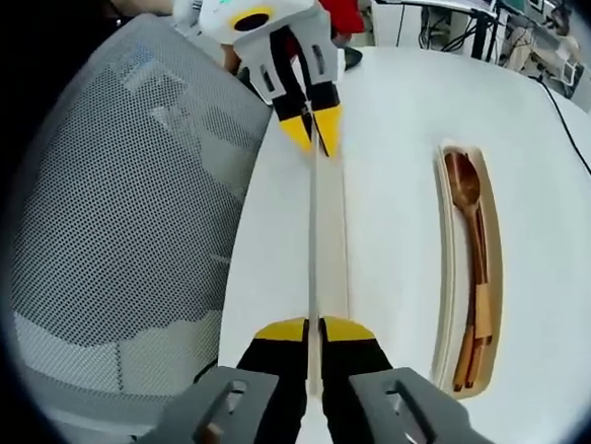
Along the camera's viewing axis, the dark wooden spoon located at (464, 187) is 0.15 m out.
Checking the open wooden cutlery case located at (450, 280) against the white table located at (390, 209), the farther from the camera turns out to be the white table.
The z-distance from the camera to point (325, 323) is 0.09 m.
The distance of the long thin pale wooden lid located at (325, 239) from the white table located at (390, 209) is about 0.08 m.
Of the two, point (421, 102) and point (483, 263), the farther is point (421, 102).
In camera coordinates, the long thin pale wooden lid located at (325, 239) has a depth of 0.15 m.
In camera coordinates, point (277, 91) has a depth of 0.16 m.
